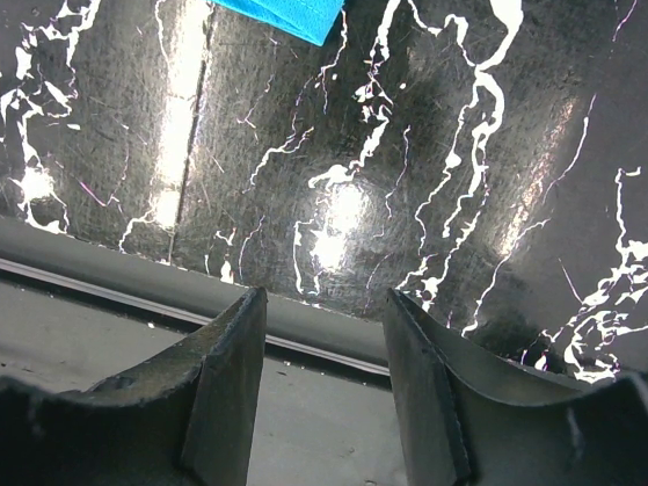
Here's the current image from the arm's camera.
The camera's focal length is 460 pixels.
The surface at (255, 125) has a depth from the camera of 9 inches.
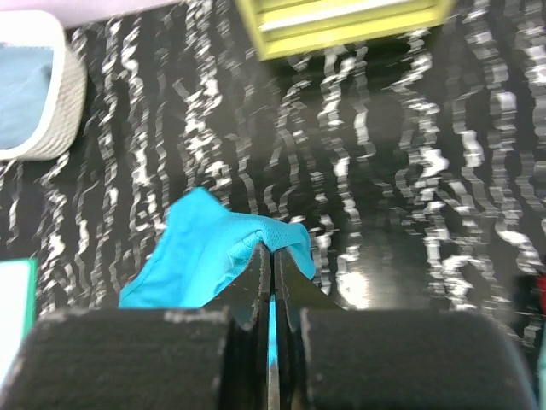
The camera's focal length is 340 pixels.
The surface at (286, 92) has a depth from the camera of 20 inches.
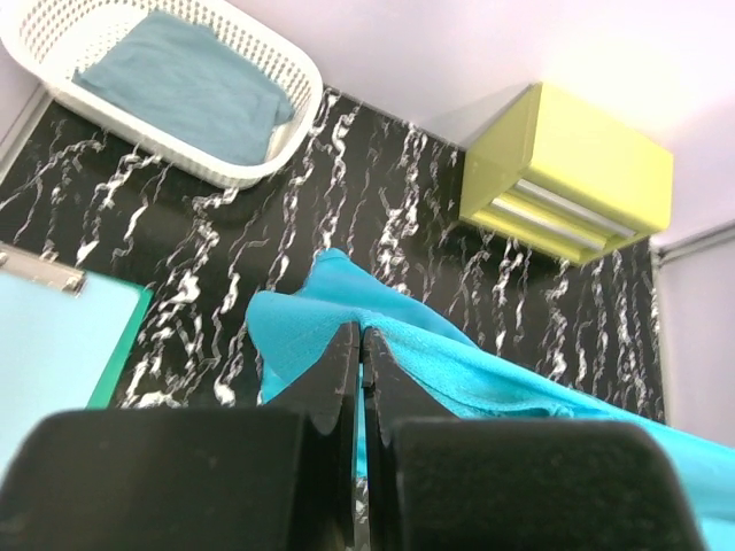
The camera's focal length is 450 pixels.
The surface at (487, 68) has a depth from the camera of 26 inches.
